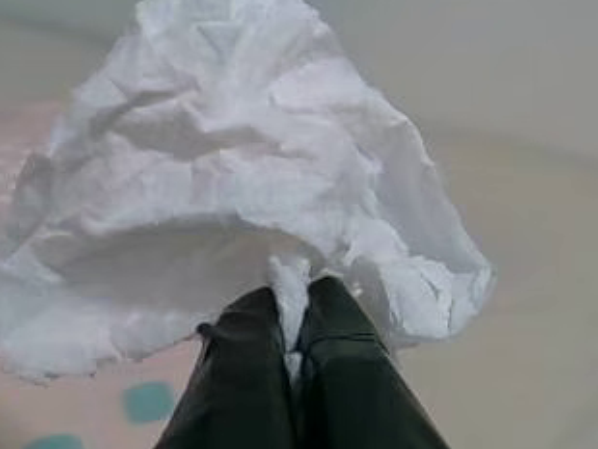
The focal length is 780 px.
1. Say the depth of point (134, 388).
Roughly 31.9 cm from the viewpoint.
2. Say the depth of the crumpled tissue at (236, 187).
Roughly 11.5 cm from the viewpoint.
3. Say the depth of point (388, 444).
Roughly 7.2 cm from the viewpoint.
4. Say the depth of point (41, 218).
Roughly 12.7 cm from the viewpoint.
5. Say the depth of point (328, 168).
Roughly 12.2 cm from the viewpoint.
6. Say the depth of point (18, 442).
Roughly 28.5 cm from the viewpoint.
